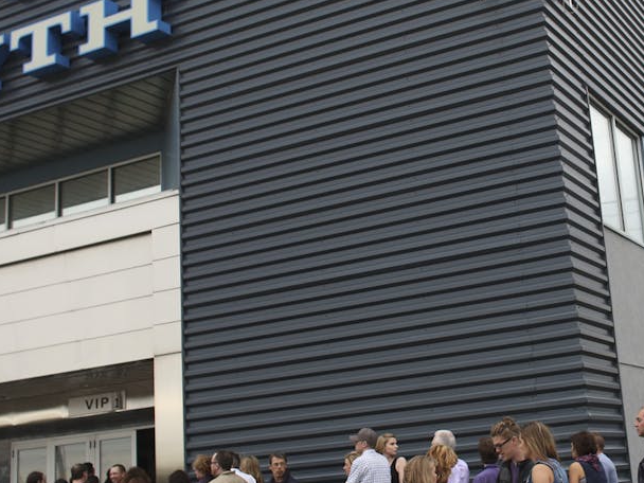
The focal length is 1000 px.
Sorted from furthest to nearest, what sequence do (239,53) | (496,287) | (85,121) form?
(85,121), (239,53), (496,287)

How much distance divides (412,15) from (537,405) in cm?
439

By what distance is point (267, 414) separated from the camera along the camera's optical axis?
1113 centimetres

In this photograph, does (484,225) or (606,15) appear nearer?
(484,225)

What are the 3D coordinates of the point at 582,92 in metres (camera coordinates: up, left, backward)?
(1.64, -2.85, -10.74)

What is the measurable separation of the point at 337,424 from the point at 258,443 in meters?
1.03

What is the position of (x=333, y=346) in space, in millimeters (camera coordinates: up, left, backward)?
(-1117, -131, -10779)

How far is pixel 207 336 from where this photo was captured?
463 inches

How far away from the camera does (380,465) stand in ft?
29.2

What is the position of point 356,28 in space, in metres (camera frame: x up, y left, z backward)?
(2.38, -0.39, -11.17)

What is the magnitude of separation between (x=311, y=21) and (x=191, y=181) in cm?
238

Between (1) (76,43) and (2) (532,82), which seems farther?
(1) (76,43)

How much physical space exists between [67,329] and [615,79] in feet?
24.8

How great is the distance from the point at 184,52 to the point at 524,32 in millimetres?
4442

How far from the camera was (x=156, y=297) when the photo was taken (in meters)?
12.4

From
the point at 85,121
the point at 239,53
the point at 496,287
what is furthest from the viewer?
the point at 85,121

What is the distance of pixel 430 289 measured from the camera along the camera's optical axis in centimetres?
1019

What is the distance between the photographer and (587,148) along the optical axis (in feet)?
34.6

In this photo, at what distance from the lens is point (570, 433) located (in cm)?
919

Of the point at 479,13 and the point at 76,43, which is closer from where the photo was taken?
the point at 479,13

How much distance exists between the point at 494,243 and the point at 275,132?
3041 mm

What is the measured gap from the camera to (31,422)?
1560 cm

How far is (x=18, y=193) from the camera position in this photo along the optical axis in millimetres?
15893
